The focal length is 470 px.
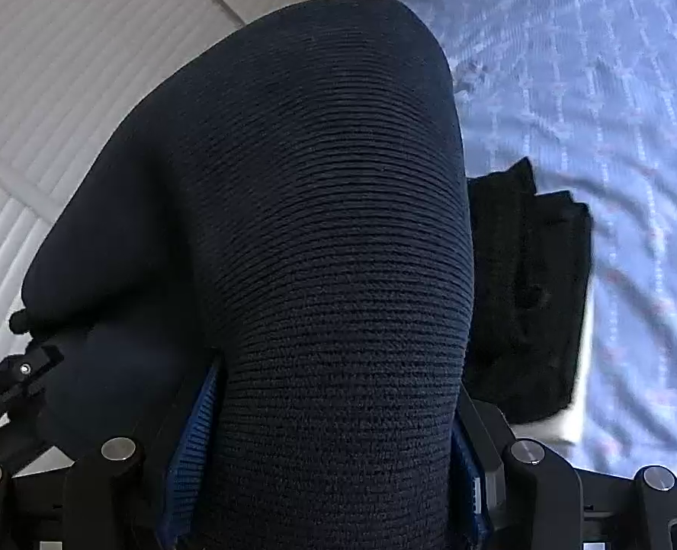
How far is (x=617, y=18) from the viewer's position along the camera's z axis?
550 mm

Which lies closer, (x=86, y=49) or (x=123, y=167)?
(x=123, y=167)

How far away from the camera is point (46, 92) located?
881mm

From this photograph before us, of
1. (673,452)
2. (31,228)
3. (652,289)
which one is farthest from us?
(31,228)

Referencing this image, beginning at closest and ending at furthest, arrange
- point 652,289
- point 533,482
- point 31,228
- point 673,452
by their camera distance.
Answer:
1. point 533,482
2. point 673,452
3. point 652,289
4. point 31,228

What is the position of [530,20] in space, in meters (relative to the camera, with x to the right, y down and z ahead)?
(0.339, -0.432, 0.684)

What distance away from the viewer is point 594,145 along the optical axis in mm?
489

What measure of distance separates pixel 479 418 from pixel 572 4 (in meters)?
0.810

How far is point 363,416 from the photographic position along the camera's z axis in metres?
0.080

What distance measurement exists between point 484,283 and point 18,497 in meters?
0.359

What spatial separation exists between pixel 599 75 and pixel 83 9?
1.160 m

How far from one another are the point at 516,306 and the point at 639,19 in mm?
525

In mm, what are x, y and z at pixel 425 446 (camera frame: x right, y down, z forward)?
(16, 31, 81)

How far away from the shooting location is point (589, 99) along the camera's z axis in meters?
0.522

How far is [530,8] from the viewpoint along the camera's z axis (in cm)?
70.1

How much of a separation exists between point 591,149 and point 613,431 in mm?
323

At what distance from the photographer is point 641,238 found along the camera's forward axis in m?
0.403

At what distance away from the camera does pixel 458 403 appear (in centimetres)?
9.4

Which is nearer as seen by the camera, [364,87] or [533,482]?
[533,482]

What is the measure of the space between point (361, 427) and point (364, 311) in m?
0.021

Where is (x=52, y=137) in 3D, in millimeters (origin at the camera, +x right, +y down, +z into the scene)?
(-650, -302, 901)

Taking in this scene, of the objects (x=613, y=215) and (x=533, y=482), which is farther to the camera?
(x=613, y=215)

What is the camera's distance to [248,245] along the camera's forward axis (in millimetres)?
96
